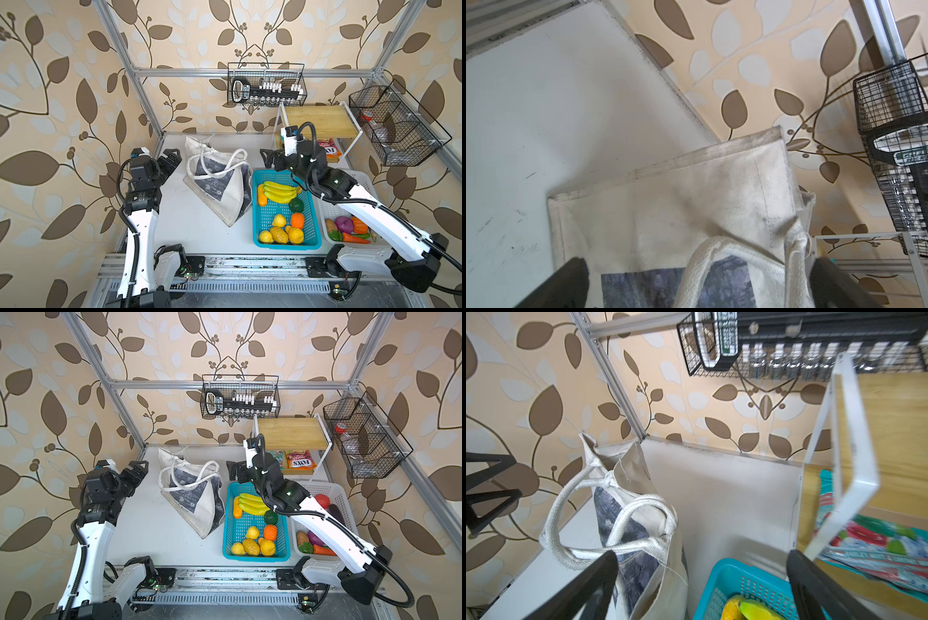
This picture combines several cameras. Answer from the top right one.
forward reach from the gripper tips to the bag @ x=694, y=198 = 108 millimeters
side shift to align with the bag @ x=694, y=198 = left by 5 millimeters
